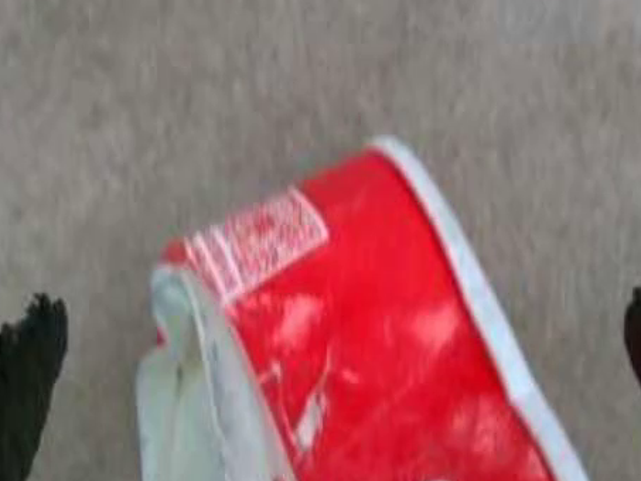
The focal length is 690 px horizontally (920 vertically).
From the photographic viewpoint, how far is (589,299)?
7.48 inches

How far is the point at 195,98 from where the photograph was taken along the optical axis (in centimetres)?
24.2

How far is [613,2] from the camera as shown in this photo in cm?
22.6

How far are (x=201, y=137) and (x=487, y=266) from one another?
0.100 m

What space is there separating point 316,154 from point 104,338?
0.080 m

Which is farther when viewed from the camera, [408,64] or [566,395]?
[408,64]

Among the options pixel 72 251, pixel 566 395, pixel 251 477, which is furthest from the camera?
pixel 72 251

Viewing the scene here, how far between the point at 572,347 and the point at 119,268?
0.452 feet

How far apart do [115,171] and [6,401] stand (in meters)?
0.141

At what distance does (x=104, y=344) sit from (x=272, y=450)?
9.0cm

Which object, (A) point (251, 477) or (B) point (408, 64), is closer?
(A) point (251, 477)

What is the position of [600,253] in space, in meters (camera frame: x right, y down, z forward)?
(0.077, 0.003, 0.194)

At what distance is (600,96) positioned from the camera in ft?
0.701

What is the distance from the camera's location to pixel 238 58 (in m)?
0.246

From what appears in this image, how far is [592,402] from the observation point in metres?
0.180

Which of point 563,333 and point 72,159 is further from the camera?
point 72,159

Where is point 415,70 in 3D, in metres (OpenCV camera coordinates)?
(0.030, -0.041, 0.230)

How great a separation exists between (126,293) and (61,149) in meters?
0.056

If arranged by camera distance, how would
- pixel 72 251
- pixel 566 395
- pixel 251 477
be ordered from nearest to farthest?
pixel 251 477, pixel 566 395, pixel 72 251

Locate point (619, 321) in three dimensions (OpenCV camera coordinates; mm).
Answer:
(80, 17, 186)

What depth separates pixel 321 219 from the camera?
17.9 cm

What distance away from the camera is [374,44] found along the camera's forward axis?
0.237 metres

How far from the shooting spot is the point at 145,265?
22.0 cm
